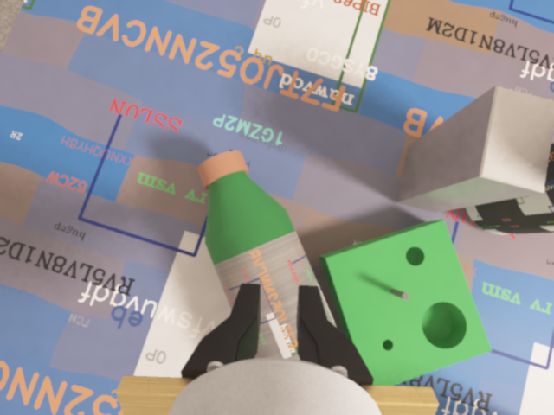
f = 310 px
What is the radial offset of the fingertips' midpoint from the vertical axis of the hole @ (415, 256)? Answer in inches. approximately 3.7 inches
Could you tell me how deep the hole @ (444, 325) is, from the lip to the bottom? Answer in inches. approximately 0.6 inches
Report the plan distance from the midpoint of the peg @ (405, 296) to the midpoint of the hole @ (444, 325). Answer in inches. approximately 1.5 inches
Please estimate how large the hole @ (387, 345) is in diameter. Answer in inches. approximately 0.3 inches
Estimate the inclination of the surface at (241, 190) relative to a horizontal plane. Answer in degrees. approximately 33°
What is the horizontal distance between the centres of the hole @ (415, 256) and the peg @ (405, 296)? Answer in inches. approximately 1.1 inches
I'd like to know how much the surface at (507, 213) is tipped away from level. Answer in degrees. approximately 90°
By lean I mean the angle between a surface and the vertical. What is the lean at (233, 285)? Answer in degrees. approximately 47°
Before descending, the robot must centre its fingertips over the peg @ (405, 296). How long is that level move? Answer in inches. approximately 3.0 inches
